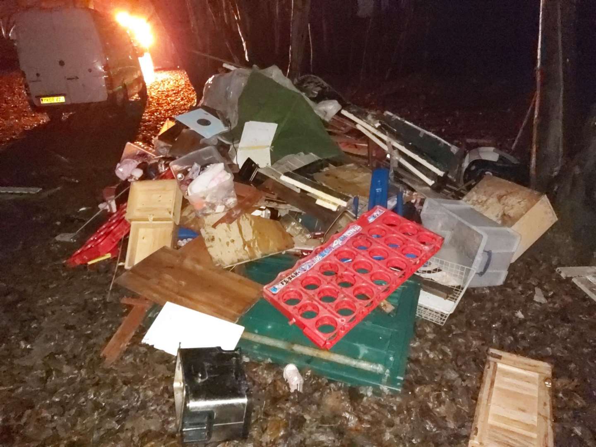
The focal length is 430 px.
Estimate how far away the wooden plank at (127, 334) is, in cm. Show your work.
Edge pixels: (145, 299), (104, 363)
Physical size ≈ 42.9 cm
Size in the image = √((145 − 104)² + (363 − 299)²) = 76 px
Distance = focal length × physical size ÷ size in the image = 430 × 42.9 ÷ 76 = 242.7 cm
